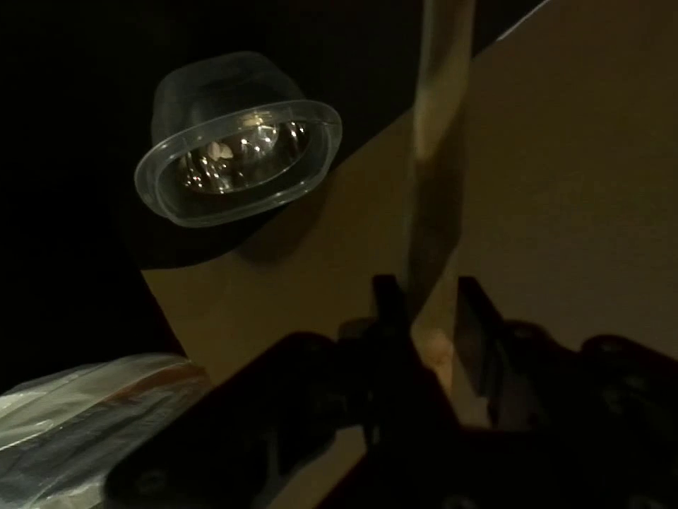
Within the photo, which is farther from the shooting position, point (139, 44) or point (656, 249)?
point (656, 249)

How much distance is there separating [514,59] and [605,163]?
0.472 feet

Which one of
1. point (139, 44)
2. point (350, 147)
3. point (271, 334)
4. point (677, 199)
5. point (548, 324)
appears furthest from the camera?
point (271, 334)

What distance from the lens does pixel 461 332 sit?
0.520 feet

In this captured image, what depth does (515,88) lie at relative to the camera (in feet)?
1.802

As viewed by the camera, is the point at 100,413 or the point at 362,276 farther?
the point at 362,276

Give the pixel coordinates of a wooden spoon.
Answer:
(440, 106)

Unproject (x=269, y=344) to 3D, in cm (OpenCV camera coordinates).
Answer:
(-10.9, 14.0, 80.2)

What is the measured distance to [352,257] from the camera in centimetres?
69.8

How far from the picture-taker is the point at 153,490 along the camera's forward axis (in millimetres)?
79

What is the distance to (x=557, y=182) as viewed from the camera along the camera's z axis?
1.740 feet

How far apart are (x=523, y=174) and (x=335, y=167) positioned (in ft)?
0.817

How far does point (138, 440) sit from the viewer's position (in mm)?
411

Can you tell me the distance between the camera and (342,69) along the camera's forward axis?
19.71 inches

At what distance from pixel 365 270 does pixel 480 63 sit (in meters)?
0.283

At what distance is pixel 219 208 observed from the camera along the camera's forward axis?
499 mm

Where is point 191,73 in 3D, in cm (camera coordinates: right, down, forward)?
(-11.7, -14.3, 40.6)

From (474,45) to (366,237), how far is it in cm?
26.1
